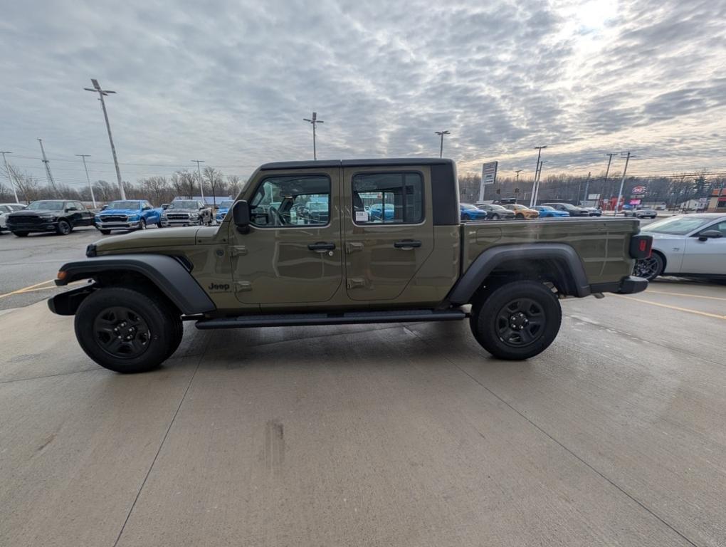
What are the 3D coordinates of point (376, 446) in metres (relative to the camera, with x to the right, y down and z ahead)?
(0.09, 1.19, 2.30)

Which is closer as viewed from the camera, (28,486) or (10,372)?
(28,486)

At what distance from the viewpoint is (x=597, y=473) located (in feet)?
6.64

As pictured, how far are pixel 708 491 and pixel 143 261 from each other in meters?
4.41

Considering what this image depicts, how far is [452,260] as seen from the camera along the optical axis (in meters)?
3.38

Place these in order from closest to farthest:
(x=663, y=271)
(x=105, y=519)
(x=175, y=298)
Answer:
(x=105, y=519) < (x=175, y=298) < (x=663, y=271)

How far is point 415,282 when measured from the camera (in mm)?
3422

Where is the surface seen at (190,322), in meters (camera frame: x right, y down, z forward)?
(-2.58, 0.73, 4.97)

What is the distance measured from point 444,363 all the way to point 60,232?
22346 millimetres

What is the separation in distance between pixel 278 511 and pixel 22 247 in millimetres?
17681

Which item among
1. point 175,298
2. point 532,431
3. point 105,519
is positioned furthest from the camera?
point 175,298

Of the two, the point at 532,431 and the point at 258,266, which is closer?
the point at 532,431

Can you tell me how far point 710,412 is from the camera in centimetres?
261

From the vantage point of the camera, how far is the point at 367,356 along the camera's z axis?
3.70 m

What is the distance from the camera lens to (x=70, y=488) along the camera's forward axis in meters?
1.96

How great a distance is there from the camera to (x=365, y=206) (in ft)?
11.0

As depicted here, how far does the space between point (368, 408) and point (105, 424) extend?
6.63 ft

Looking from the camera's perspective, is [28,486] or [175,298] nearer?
[28,486]

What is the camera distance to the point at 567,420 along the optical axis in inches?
100

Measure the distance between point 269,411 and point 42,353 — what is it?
10.2ft

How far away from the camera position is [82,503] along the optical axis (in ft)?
6.09

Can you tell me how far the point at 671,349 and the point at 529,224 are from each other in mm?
2266

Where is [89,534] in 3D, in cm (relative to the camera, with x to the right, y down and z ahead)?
(-138, 131, 167)
